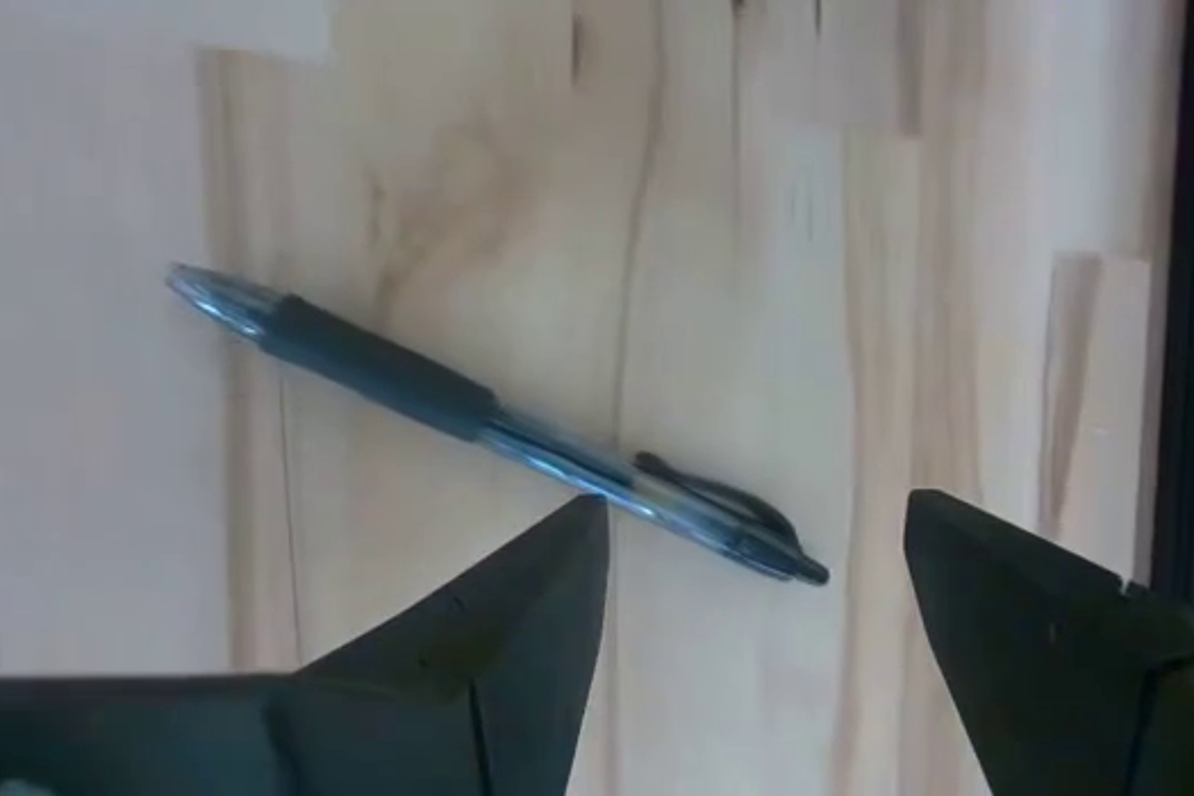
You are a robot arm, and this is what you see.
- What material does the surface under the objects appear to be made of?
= Wood
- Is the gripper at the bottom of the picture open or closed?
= The gripper is open.
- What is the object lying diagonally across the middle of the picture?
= It is a pen.
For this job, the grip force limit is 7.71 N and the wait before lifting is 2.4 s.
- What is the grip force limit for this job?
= 7.71 N
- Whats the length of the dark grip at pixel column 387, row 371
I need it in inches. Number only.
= 1.6
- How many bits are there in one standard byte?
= Eight bits
